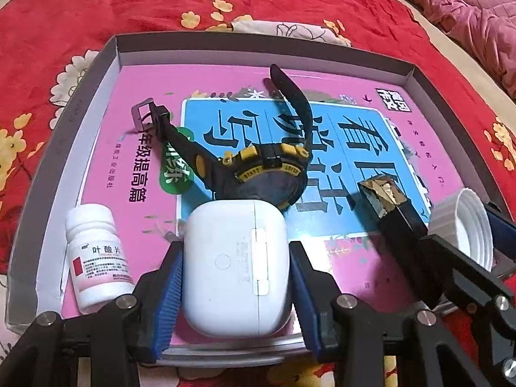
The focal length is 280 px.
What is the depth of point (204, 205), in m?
0.12
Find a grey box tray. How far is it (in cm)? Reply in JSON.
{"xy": [70, 132], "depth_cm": 14.6}
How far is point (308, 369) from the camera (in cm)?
10.9
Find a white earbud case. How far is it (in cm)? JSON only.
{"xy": [237, 268], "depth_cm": 10.0}
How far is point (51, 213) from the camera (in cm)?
12.0
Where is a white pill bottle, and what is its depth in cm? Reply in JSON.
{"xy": [98, 258], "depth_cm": 9.9}
